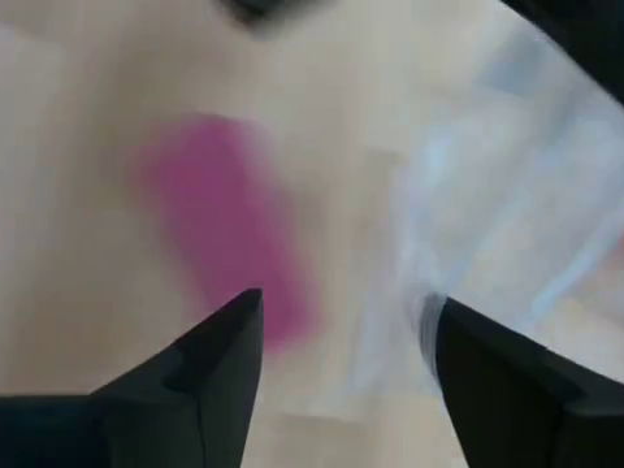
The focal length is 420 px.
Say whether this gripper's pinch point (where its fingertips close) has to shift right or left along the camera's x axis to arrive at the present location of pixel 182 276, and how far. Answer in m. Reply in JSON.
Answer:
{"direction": "left", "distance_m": 0.069}

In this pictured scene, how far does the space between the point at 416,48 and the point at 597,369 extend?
27.2 cm

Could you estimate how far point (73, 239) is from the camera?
0.18 meters

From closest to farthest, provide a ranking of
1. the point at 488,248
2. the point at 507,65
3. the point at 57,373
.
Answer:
1. the point at 57,373
2. the point at 488,248
3. the point at 507,65

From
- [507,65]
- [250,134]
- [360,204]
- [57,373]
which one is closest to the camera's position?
[57,373]

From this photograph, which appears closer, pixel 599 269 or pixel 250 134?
pixel 250 134

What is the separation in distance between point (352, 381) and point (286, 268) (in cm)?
7.1

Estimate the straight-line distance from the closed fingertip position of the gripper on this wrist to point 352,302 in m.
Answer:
0.13

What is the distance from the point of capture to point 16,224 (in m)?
0.17

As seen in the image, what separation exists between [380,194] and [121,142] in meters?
0.14

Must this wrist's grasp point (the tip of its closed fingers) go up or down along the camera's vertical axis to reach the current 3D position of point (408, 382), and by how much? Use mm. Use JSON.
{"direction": "down", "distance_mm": 66}

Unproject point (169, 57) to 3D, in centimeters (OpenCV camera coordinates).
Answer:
(-7.0, -8.7, 20.6)

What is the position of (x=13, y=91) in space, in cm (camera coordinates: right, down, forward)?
(-12.6, -6.0, 17.5)

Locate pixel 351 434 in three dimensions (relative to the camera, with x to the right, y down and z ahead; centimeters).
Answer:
(2.1, 10.6, 22.1)

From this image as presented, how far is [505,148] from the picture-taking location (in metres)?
0.31

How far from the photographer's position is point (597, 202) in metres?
0.35

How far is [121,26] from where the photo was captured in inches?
7.81

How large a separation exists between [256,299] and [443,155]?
8.54 inches

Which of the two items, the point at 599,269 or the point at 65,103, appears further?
the point at 599,269

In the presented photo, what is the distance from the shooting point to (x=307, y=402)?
0.21m

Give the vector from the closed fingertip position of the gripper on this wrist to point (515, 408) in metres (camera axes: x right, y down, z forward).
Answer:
(0.024, 0.009, -0.041)

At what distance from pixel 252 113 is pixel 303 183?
46 millimetres

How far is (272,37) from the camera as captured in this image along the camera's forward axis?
234 mm

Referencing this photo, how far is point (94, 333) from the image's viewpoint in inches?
6.92

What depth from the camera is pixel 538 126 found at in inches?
12.85

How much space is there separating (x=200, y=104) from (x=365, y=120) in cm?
9.8

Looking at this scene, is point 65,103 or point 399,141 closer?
point 65,103
